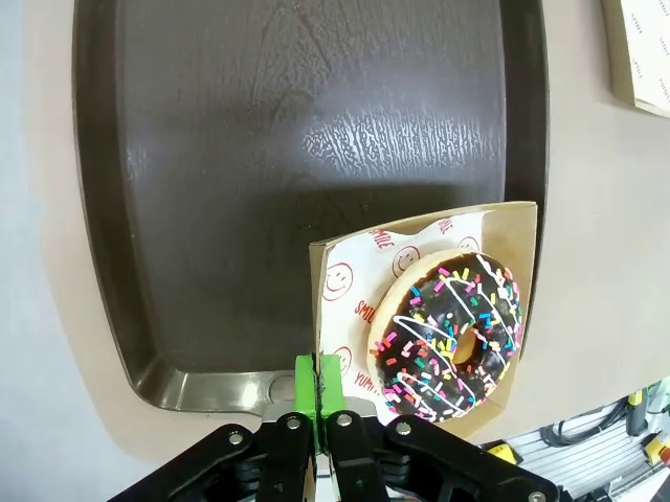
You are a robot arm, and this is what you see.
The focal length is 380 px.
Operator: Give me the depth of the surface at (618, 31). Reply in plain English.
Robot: In this image, the depth of the surface at (618, 31) is roughly 192 millimeters.
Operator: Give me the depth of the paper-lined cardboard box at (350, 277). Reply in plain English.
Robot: In this image, the depth of the paper-lined cardboard box at (350, 277) is roughly 154 millimeters.
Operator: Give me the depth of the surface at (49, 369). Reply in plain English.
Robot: In this image, the depth of the surface at (49, 369) is roughly 257 millimeters.
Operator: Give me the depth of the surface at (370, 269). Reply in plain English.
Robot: In this image, the depth of the surface at (370, 269) is roughly 158 millimeters.
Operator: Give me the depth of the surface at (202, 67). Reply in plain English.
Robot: In this image, the depth of the surface at (202, 67) is roughly 196 millimeters.
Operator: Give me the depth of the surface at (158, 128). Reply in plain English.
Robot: In this image, the depth of the surface at (158, 128) is roughly 206 millimeters.
